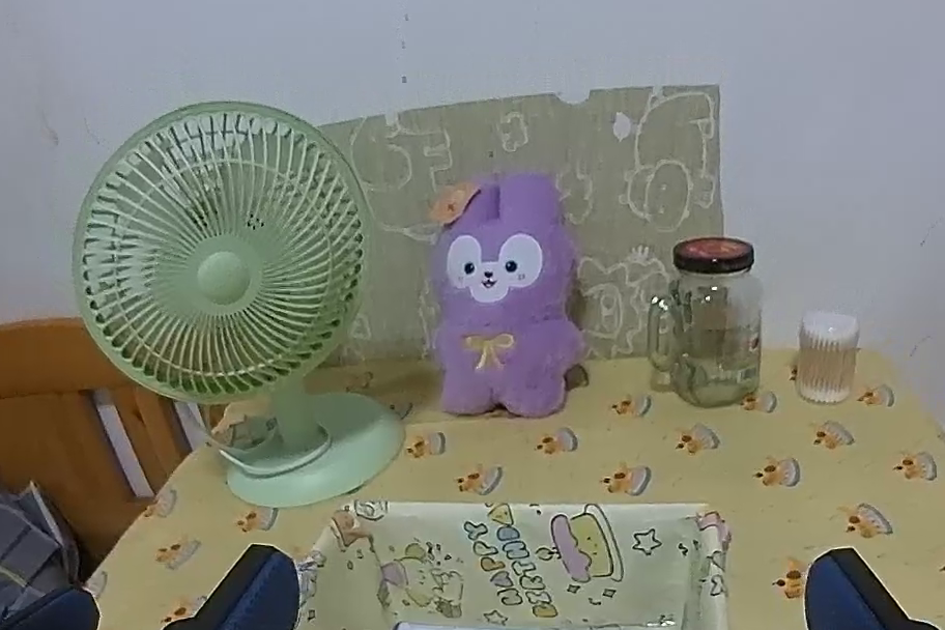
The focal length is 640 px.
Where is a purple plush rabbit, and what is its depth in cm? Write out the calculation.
Position in the image: (506, 340)
Edges: (494, 181), (515, 413)
Size in pixels = sqrt((515 - 494)^2 + (413 - 181)^2) = 233 px
Actual size ≈ 21.9 cm
Distance from the camera = focal length * actual size / size in pixels = 640 * 21.9 / 233 = 60.2 cm
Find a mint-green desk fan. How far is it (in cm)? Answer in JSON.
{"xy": [219, 246], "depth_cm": 35.9}
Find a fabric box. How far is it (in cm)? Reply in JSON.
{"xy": [535, 569], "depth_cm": 31.8}
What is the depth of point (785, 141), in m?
0.565
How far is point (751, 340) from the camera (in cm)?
54.1
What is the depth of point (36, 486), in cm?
80.1
